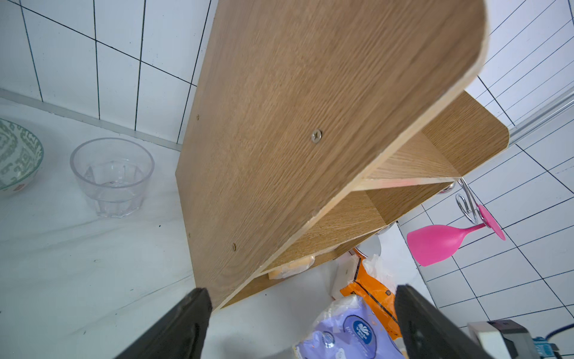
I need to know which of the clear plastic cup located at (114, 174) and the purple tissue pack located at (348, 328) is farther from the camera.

clear plastic cup

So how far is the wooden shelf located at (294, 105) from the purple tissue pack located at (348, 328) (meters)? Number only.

0.242

